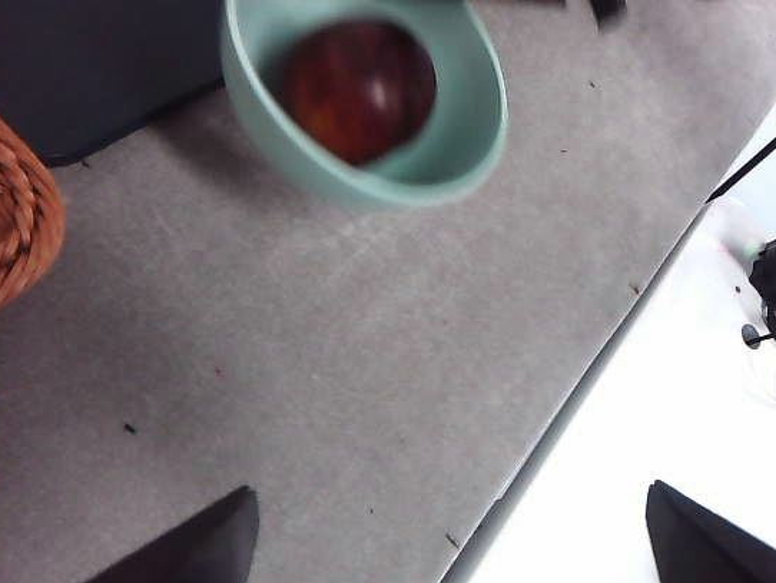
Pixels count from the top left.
Operator: right or left: where does the wicker basket @ (x=25, y=211) have to go to get to the mint-green bowl @ (x=448, y=161)?
Robot: right
Operator: Should the gripper go down or up in the frame to narrow its gap to the wicker basket @ (x=25, y=211)?
Robot: up
